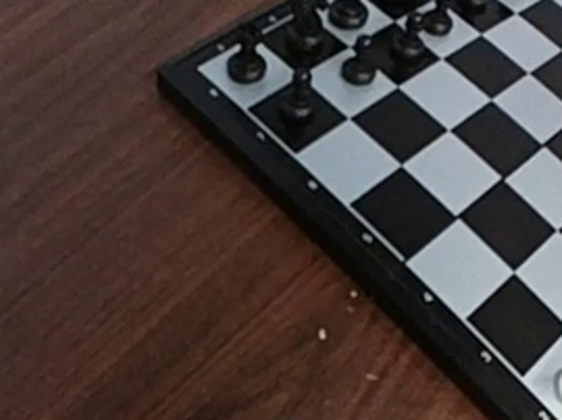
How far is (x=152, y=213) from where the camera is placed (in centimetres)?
29.1

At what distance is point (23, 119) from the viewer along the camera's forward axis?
0.31m

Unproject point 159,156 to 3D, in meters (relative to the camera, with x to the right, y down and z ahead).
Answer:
(-0.053, -0.024, 0.307)

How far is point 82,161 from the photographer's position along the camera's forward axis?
304mm

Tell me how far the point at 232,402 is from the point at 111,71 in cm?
17.3

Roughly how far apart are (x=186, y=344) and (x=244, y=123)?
0.10 meters

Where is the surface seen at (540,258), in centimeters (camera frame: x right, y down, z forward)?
(10.6, 1.8, 27.4)

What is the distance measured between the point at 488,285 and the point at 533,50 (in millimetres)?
143

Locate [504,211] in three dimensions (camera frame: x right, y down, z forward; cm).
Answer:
(9.4, -0.1, 28.5)

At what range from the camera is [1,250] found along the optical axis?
278mm

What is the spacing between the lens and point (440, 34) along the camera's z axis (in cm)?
33.7

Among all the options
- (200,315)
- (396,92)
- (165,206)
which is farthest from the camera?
(396,92)

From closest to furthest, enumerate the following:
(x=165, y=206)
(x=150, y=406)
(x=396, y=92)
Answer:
(x=150, y=406) < (x=165, y=206) < (x=396, y=92)

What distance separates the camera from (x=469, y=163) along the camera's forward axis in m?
0.30

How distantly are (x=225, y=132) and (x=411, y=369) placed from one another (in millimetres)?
125

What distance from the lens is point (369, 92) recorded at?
1.029 feet

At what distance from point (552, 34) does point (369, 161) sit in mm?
141

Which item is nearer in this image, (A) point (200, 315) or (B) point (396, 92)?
(A) point (200, 315)

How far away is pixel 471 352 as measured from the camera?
9.89 inches

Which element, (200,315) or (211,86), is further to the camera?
(211,86)

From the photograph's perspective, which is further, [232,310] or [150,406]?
[232,310]

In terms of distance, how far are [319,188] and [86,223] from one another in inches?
3.84

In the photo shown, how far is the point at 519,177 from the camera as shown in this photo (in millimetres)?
295
